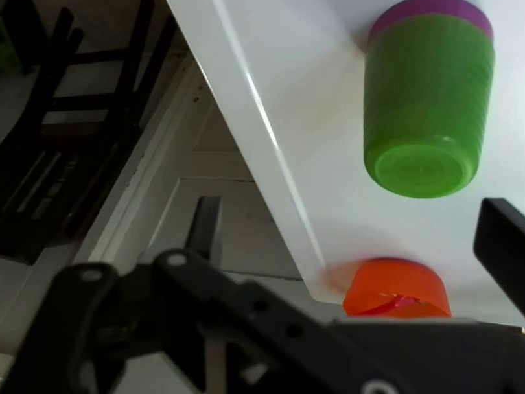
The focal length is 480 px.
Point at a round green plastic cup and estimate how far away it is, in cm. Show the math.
Location: (428, 98)
Edges: (364, 89), (489, 103)
Span in pixels = √((489 - 364)² + (103 - 89)²) = 126 px
Real span ≈ 6.5 cm
Depth = focal length · real span / span in pixels = 480 · 6.5 / 126 = 24.8 cm
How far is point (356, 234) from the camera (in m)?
0.514
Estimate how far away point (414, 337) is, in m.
0.091
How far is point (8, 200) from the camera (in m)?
1.167
